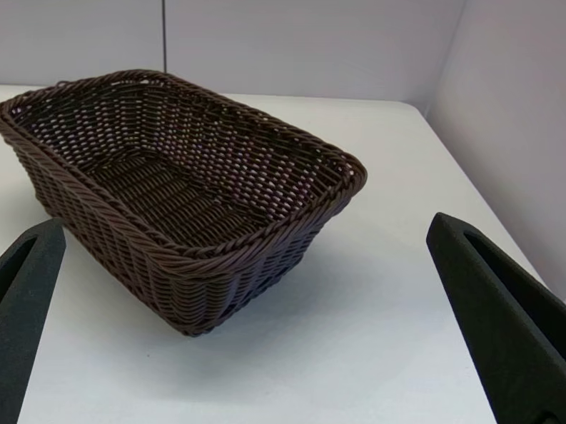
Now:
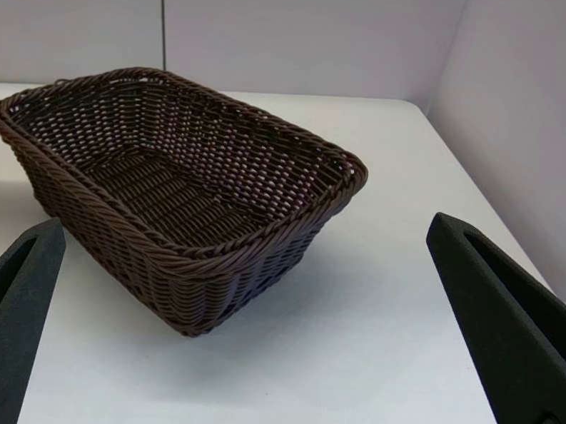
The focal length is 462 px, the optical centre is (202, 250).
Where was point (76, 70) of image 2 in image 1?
[76, 72]
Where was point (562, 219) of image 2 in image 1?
[560, 220]
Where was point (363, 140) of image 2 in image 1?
[362, 142]
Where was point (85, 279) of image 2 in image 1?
[85, 279]
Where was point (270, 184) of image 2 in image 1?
[270, 185]
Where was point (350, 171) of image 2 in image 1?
[350, 172]
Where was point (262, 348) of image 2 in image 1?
[262, 348]
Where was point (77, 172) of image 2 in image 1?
[79, 173]
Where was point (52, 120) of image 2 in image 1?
[54, 121]
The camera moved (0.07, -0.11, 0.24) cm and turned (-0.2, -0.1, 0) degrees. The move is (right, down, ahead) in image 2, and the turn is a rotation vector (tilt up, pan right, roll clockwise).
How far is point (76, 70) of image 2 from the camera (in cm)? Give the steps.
Match in image 1: (76, 72)
Lens distortion: small
With the camera's turn undone = (76, 72) rotated by (0.2, 0.1, 0) degrees = (77, 70)
Disparity in x = 77 - 76 = 1 px, too small to triangulate
Estimated depth ≈ 66.2 cm
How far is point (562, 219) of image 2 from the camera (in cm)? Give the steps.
Match in image 1: (560, 220)
Lens distortion: small
With the camera's turn undone = (560, 220) rotated by (0.2, 0.1, 0) degrees = (561, 218)
Disparity in x = 561 - 562 = -1 px, too small to triangulate
Estimated depth ≈ 39.8 cm
